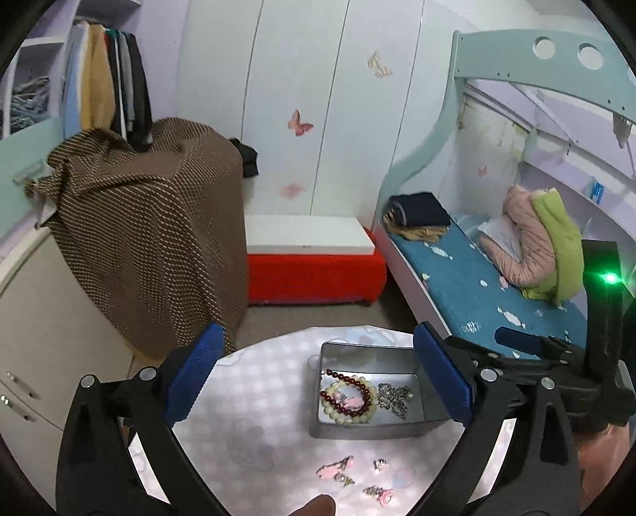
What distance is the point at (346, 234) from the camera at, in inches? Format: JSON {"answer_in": 47.4}
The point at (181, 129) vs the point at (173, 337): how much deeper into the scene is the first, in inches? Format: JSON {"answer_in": 6.3}
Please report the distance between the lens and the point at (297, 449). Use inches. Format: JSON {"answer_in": 7.8}
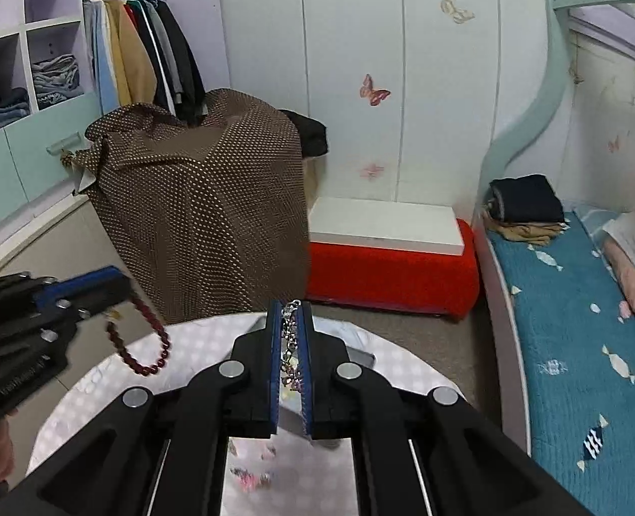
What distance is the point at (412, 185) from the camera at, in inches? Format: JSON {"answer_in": 51.0}
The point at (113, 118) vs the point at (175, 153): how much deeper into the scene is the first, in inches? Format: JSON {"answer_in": 4.0}
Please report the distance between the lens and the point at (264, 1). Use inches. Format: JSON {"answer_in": 36.3}
